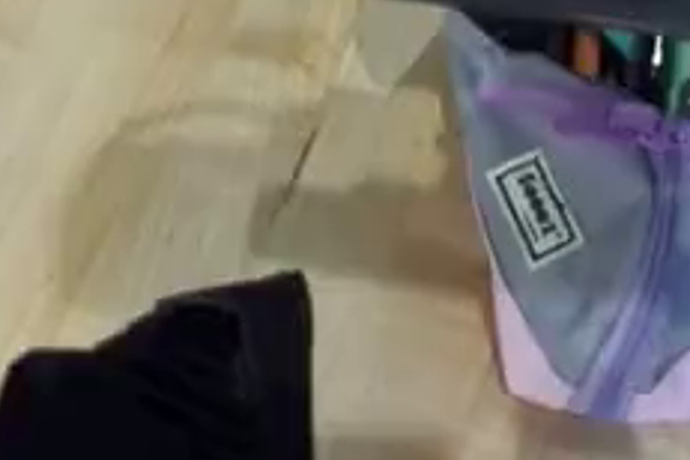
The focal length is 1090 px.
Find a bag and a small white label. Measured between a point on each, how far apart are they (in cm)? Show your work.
Bag: at (646, 204), depth ≈ 34.3 cm
Small white label: at (533, 201), depth ≈ 36.9 cm
Gap in the image plane ≈ 3.0 cm
Depth gap = 36.9 - 34.3 = 2.6 cm
Total distance = √(gap in the image plane² + depth gap²) = √(3.0² + 2.6²) = 4.0 cm
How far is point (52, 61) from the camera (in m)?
0.42
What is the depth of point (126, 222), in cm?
40.4
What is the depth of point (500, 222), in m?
0.38
